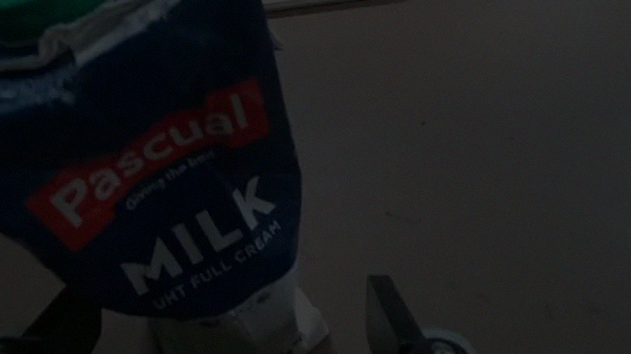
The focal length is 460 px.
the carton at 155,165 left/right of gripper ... left
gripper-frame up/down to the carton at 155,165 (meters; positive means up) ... 0.050
